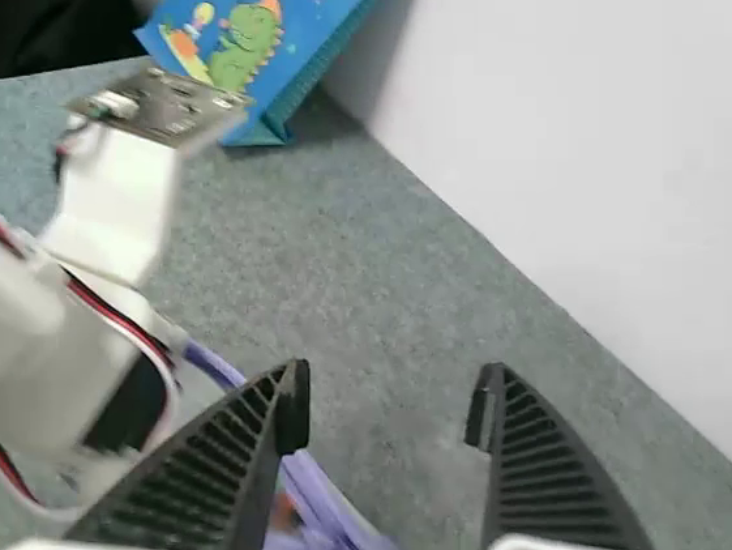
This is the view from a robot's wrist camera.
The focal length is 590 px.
Input: what is distance of the surface at (611, 17) to the camera
In cm, please. Round it.
Output: 40 centimetres
Input: Q: distance between the surface at (600, 497) and the surface at (118, 422) (cm)? Round it.
Output: 13 centimetres
Input: Can you tell how far the surface at (600, 497) is from the camera (cm)? Round it.
Output: 9 centimetres
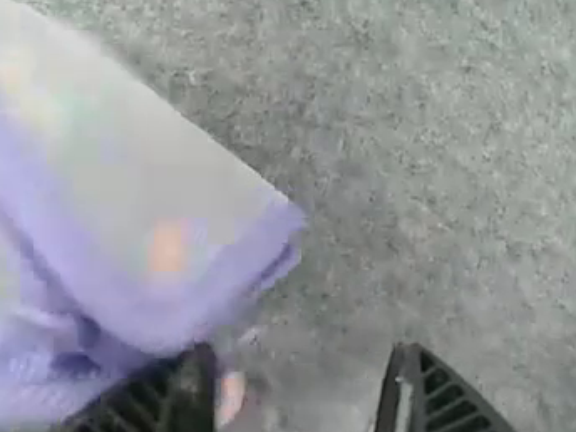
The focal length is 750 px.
Input: what is distance of the surface at (200, 113) to the camera
In cm, please. Round it.
Output: 32 centimetres
Input: Q: distance between the surface at (365, 151) and the surface at (362, 255) (cm)? Round it.
Output: 5 centimetres
Input: Can you tell how far the surface at (362, 255) is from the camera (cm)? Round it.
Output: 31 centimetres
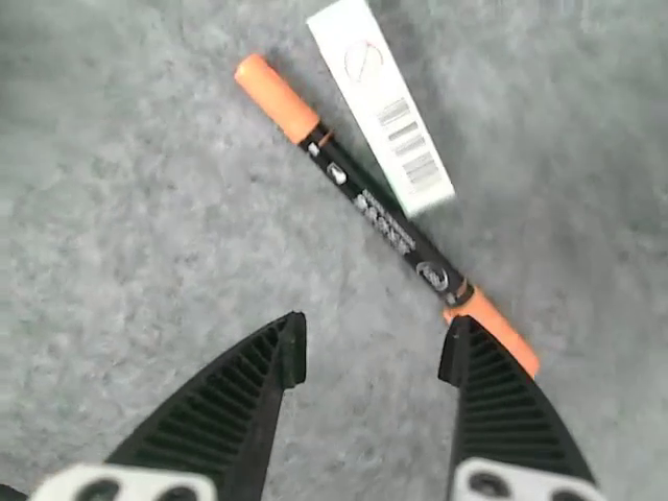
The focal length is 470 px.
Input: what is distance of the surface at (476, 130) to the camera
In cm, please. Round it.
Output: 14 centimetres
Input: Q: distance between the surface at (437, 418) and the surface at (595, 189) (cm)? Round it.
Output: 10 centimetres
Input: Can you tell how far the surface at (331, 19) is from the camera (cm)? Round it.
Output: 12 centimetres
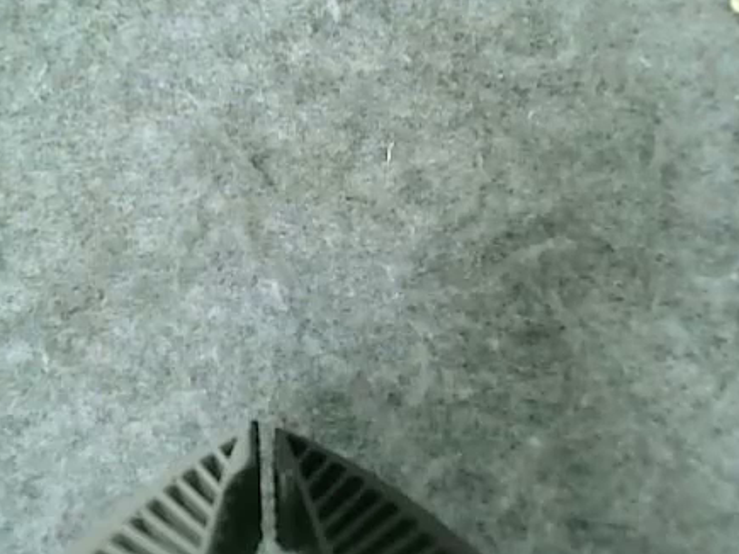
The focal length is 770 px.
Input: what is distance of the surface at (683, 211) to the camera
In cm, please. Round it.
Output: 17 centimetres
Input: Q: distance between the surface at (541, 474) and the surface at (265, 350) (cm)? Round it.
Output: 6 centimetres
Input: Can you tell how far the surface at (439, 291) is from the camera (cm)? Round it.
Output: 16 centimetres
